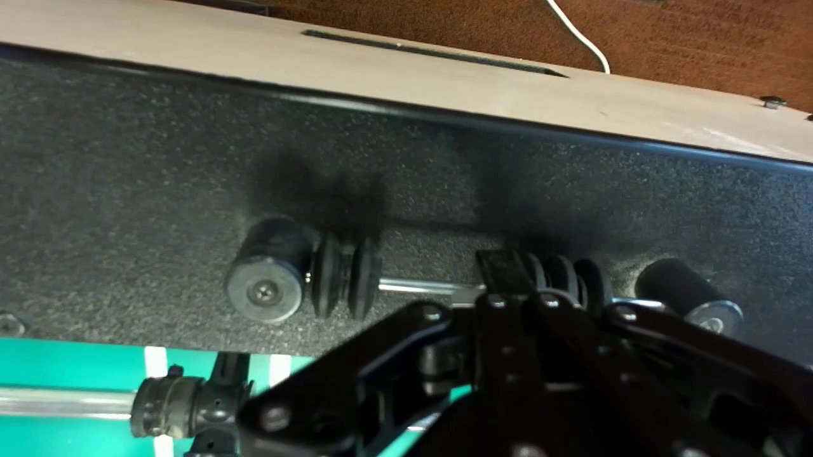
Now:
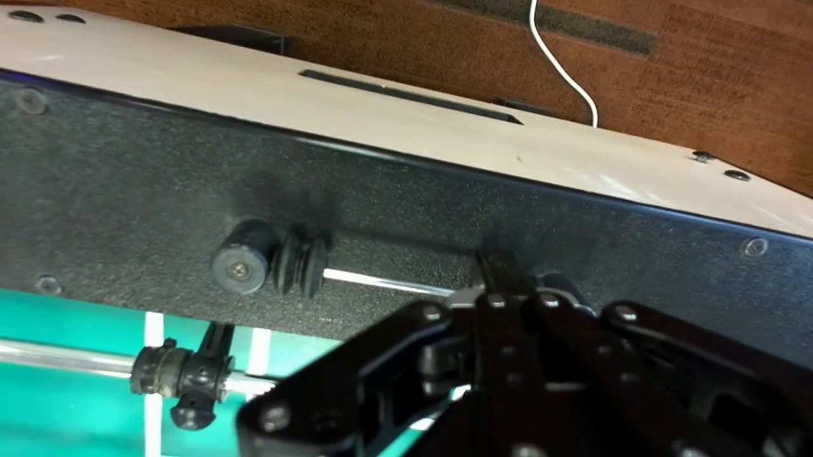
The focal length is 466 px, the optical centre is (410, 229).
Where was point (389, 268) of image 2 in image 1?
[456, 268]
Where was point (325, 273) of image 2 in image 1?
[381, 284]
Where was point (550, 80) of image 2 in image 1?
[558, 37]
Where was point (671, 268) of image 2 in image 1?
[811, 240]
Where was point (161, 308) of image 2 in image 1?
[160, 342]
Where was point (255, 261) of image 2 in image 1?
[286, 277]
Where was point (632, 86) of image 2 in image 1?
[645, 37]
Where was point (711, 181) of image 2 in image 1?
[807, 128]
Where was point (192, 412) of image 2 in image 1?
[210, 456]
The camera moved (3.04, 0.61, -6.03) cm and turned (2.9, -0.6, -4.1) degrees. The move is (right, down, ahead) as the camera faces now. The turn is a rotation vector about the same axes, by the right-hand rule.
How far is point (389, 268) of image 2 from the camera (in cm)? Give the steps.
Match in image 1: (456, 268)
Lens distortion: small
With the camera's turn undone = (456, 268) rotated by (-2.9, 0.6, 4.1) degrees = (457, 295)
Shift in x = 457 - 389 = 68 px
Pixels from centre = 457 - 410 = 47 px
Depth = (focal length * move right - pixels from centre * move ahead) / shift = (466 * 3.04 - 47 * (-6.03)) / 68 = (1416.64 - (-283.41)) / 68 = 1700.05 / 68 = 25.0 cm
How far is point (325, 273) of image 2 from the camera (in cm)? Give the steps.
Match in image 1: (381, 284)
Lens distortion: small
With the camera's turn undone = (381, 284) rotated by (-2.9, 0.6, 4.1) degrees = (381, 306)
Shift in x = 381 - 325 = 56 px
Pixels from centre = 381 - 410 = -29 px
Depth = (focal length * move right - pixels from centre * move ahead) / shift = (466 * 3.04 - (-29) * (-6.03)) / 56 = (1416.64 - 174.87) / 56 = 1241.77 / 56 = 22.2 cm
